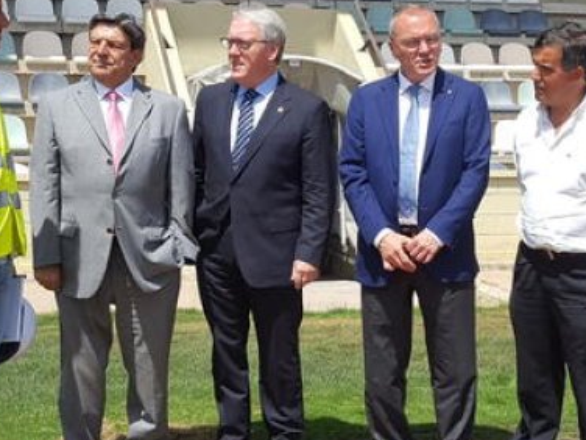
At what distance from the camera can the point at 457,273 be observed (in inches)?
213

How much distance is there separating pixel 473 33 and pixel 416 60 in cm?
1319

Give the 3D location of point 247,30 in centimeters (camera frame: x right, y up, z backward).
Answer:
(-19, 78, -549)

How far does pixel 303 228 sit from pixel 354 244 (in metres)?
0.68

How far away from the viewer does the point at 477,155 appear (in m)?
5.42

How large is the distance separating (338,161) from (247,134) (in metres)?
0.46

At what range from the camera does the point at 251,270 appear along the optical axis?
17.9ft

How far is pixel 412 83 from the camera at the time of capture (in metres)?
5.47

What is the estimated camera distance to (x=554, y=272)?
17.0 ft

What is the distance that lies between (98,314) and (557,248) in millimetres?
1842

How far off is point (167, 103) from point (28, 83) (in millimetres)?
10655

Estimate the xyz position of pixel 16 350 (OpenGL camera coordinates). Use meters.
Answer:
(-1.02, -0.48, -5.00)

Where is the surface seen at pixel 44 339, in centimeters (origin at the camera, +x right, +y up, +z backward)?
(-169, -81, -923)

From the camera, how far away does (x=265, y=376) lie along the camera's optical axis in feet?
18.7

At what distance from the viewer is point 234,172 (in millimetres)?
5510

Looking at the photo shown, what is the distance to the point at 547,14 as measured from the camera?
20.2 meters

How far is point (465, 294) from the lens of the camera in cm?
544
